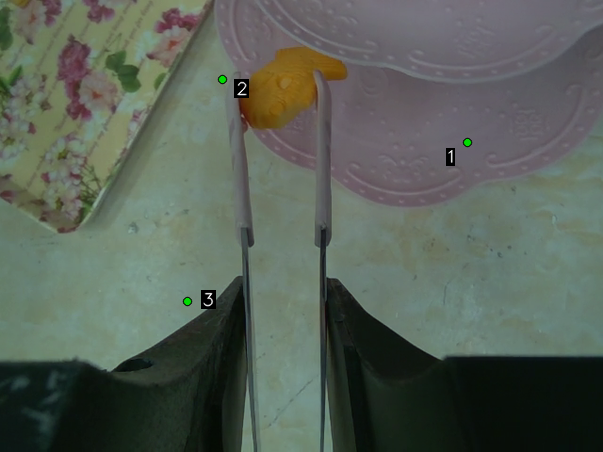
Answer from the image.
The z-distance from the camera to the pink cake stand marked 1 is 26 centimetres.
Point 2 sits 30 centimetres from the camera.
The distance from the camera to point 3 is 29 centimetres.
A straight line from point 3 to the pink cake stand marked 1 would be 22 centimetres long.
